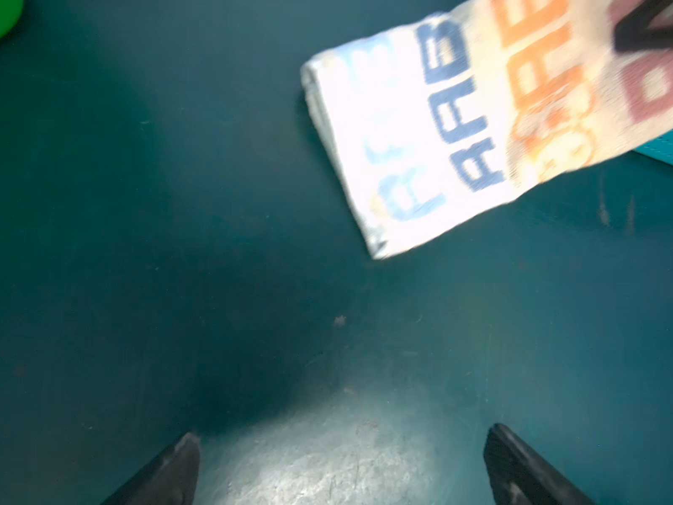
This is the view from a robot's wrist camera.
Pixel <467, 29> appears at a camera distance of 0.186 meters.
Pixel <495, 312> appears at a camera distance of 0.209 meters.
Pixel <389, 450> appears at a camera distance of 0.164 meters.
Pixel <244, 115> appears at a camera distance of 0.176 meters.
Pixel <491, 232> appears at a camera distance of 0.223 meters.
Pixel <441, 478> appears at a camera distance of 0.170 meters.
